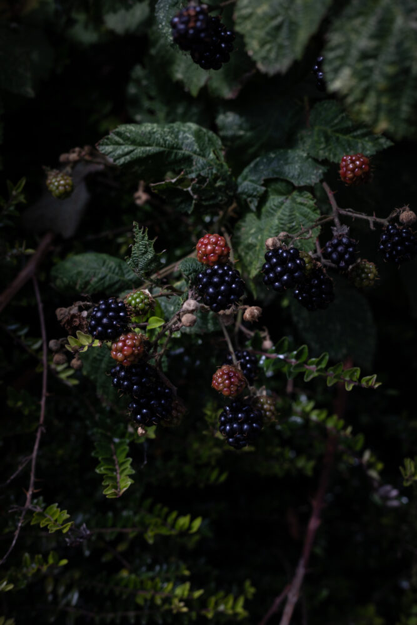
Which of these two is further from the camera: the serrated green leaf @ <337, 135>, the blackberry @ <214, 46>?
The serrated green leaf.
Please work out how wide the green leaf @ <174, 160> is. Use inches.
1.4 in.
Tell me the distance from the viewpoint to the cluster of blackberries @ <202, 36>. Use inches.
9.3 in.
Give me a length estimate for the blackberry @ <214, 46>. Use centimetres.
2.0 cm.
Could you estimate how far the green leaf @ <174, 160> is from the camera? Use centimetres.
30.8 cm.
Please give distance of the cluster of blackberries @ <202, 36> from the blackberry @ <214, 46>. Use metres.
0.021 m.
